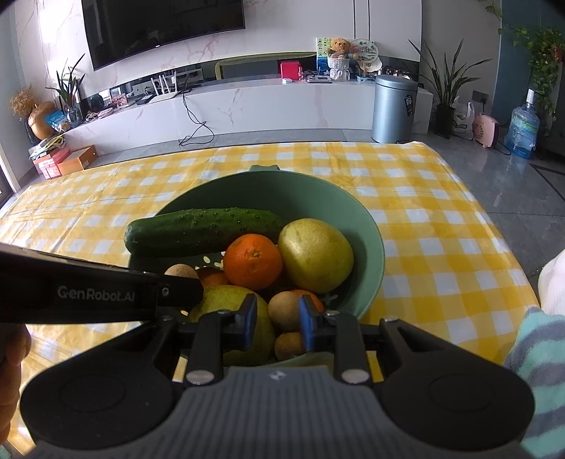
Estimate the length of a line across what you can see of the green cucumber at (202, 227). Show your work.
Physical span ≈ 3.6 cm
Edge pixels: (200, 209), (206, 253)
Span in the image = √((206 - 200)² + (253 - 209)²) = 44 px
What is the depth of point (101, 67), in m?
1.353
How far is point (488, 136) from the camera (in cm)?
135.8
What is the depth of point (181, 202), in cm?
24.3
